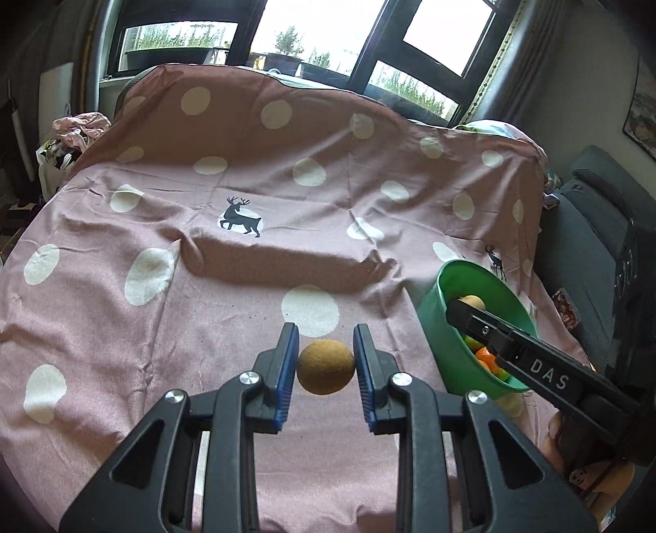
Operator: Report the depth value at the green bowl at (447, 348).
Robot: About 8.9 inches from the camera.
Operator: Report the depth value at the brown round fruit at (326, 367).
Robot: About 4.0 inches from the camera.
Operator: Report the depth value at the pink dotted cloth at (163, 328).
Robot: About 7.2 inches from the camera.
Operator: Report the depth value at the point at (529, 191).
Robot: About 20.9 inches from the camera.
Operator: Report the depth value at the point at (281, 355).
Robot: About 3.5 inches from the camera.
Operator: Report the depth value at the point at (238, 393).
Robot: About 2.7 inches from the camera.
